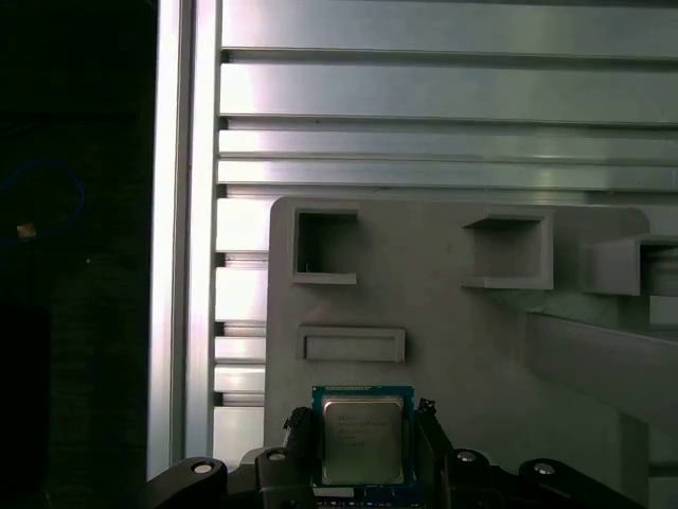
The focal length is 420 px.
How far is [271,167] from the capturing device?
24.7 centimetres

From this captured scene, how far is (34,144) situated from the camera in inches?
43.84

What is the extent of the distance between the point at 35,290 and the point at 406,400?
1253mm

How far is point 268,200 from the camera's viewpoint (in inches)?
9.65

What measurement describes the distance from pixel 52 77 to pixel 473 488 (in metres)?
1.408

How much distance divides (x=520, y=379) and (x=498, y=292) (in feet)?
0.167

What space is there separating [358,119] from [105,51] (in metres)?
1.183

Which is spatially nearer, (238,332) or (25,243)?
(238,332)

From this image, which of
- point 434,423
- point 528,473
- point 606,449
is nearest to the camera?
point 528,473

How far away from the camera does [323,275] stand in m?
0.199

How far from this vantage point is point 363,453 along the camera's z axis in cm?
15.2

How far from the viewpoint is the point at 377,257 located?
0.780ft

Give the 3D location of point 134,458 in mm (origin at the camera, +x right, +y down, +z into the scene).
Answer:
(-532, 518, 1086)

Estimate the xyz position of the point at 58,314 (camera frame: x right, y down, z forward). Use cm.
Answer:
(-73.6, 14.3, 109.8)

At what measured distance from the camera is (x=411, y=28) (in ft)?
0.816

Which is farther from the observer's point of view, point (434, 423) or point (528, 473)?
point (434, 423)

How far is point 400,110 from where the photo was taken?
0.247m
